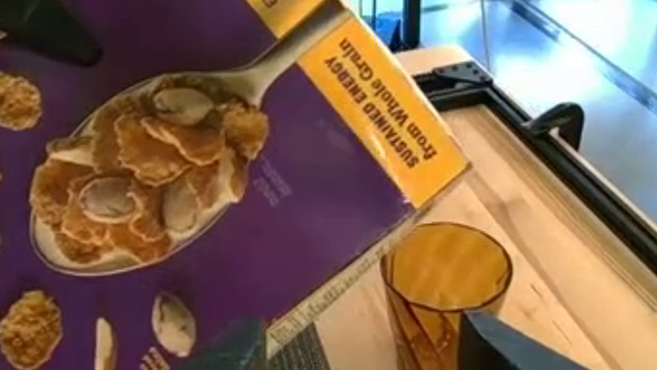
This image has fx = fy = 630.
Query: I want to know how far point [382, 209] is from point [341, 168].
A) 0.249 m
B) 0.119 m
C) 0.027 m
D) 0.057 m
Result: C)
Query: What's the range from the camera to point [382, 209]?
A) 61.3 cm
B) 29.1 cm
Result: B)
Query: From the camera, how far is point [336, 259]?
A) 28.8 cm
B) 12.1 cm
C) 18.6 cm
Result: A)
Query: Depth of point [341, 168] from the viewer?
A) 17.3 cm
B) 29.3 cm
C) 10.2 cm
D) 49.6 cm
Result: B)
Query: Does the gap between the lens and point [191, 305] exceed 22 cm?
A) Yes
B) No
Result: A)
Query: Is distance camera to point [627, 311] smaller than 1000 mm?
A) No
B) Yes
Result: B)
